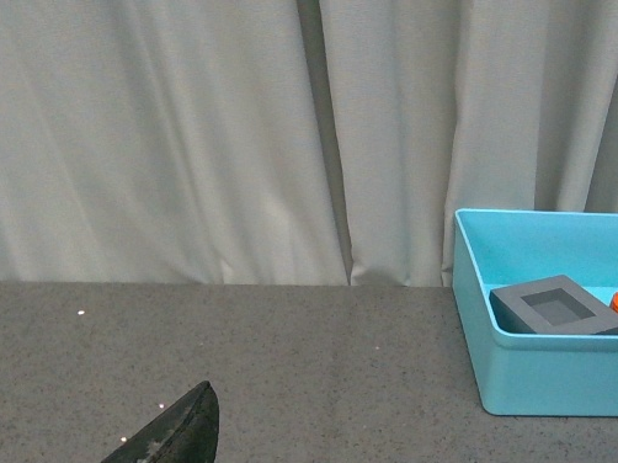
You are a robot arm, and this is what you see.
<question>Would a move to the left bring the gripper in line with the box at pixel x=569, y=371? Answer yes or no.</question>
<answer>no</answer>
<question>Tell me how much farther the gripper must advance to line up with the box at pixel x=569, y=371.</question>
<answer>Close to 9.7 inches.</answer>
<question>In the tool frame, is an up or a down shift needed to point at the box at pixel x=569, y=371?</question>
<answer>Shift down.</answer>
